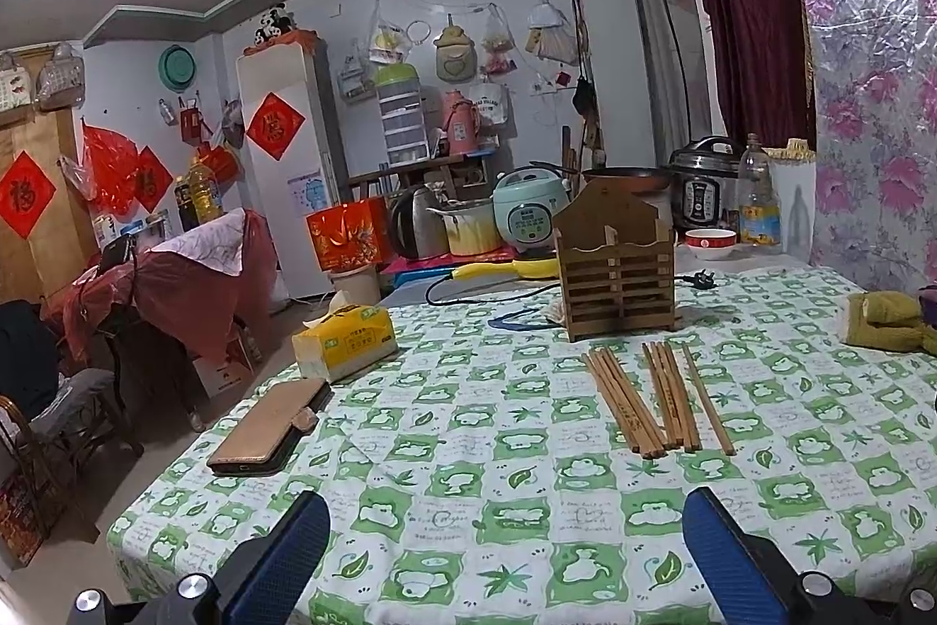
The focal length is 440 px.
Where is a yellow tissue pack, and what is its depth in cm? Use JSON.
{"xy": [350, 338], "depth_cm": 52.7}
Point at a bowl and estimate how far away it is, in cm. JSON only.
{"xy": [709, 241], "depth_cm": 85.4}
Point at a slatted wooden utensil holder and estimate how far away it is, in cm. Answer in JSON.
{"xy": [610, 239], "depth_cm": 51.3}
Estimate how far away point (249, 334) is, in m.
1.903
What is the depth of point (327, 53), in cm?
208.3
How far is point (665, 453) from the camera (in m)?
0.313
